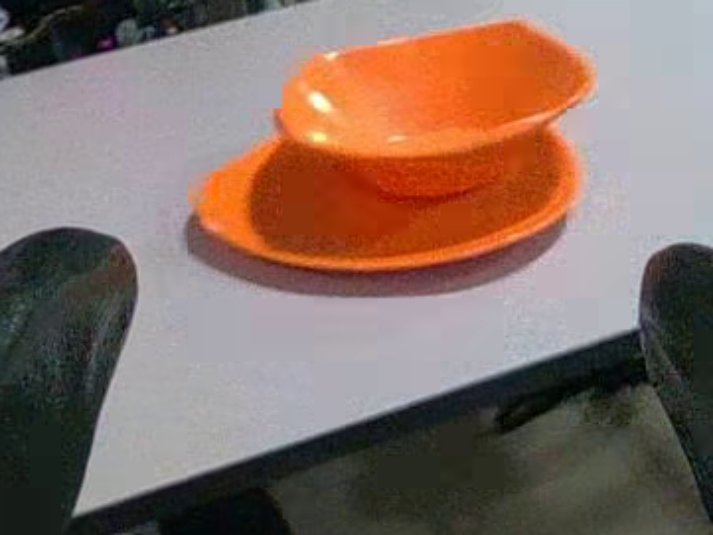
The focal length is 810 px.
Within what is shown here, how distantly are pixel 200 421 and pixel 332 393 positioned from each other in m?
0.055

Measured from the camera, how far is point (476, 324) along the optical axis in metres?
0.353

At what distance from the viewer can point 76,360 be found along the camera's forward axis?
0.083 m

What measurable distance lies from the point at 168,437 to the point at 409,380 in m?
0.100

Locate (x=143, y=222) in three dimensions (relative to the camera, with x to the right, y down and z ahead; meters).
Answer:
(-0.131, -0.028, 0.490)

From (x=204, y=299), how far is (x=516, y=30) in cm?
25.8

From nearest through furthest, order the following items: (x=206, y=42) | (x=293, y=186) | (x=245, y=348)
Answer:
(x=245, y=348)
(x=293, y=186)
(x=206, y=42)

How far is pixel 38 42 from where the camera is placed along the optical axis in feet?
3.454

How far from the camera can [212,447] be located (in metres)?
0.319

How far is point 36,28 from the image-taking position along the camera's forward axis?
3.511 ft

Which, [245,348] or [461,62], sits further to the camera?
[461,62]

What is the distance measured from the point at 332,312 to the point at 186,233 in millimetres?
130

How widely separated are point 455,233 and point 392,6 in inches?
19.39

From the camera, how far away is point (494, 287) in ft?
1.228

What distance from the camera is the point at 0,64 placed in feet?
3.060

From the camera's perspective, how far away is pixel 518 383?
0.326m

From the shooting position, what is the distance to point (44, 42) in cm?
107.3

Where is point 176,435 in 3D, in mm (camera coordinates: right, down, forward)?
(-72, 67, 328)

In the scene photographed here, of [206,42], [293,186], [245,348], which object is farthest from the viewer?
[206,42]

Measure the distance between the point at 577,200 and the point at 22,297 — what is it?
1.245 ft

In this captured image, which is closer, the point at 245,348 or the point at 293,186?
the point at 245,348

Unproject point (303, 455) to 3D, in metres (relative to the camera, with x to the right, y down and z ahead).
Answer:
(-0.020, 0.071, 0.313)
